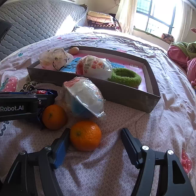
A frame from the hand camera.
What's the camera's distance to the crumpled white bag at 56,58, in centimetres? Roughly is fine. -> 18 centimetres.
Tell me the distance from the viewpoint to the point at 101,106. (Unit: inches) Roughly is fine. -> 4 inches.
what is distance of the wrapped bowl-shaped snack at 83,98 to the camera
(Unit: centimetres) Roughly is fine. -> 10 centimetres.
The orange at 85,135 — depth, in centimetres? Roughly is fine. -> 9 centimetres.
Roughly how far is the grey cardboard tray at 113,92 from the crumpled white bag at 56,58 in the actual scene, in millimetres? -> 150 millimetres.
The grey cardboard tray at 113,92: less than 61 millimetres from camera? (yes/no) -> No.
